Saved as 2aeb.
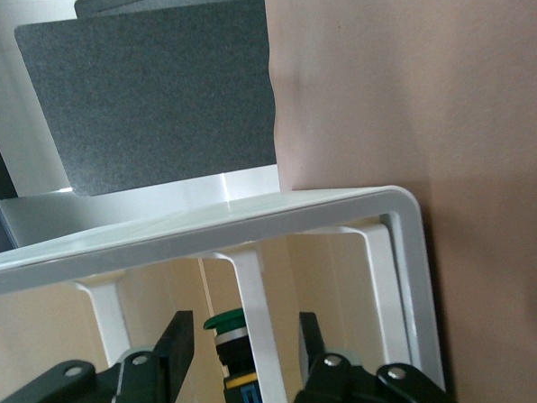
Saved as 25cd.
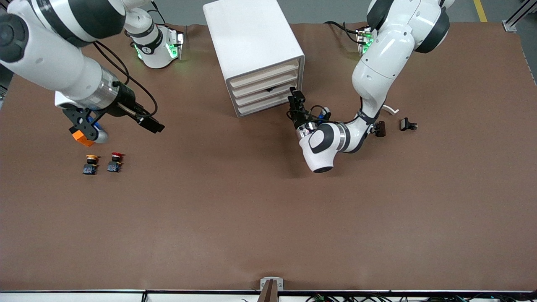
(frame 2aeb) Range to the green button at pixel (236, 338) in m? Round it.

0.22 m

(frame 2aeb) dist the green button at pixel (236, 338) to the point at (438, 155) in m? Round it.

0.15 m

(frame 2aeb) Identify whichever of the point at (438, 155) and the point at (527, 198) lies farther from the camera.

the point at (438, 155)

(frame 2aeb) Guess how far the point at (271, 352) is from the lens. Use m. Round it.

0.17 m

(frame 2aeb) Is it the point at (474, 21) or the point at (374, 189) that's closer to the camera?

the point at (474, 21)

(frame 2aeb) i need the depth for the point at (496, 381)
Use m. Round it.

0.14 m

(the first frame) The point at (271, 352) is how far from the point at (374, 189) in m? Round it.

0.09 m

